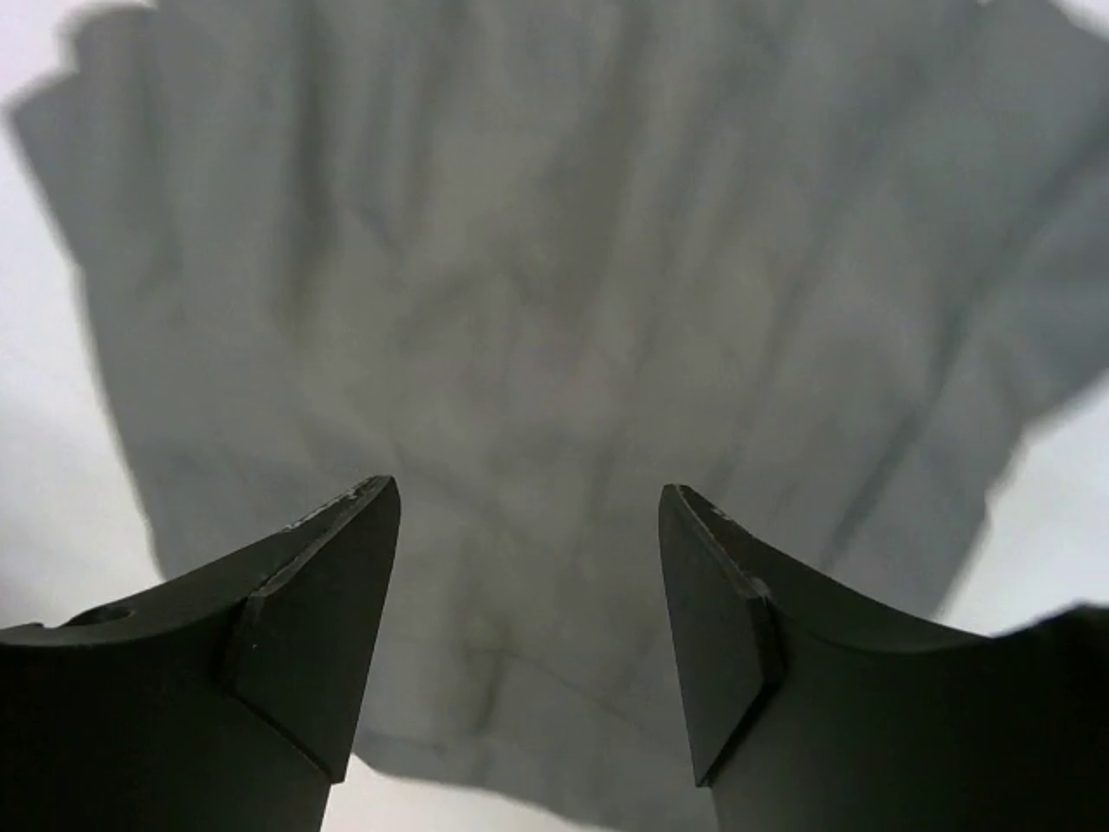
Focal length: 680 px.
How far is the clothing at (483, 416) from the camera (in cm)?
32.1
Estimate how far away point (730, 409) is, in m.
0.283
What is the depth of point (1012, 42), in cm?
25.6
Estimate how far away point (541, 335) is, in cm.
30.4
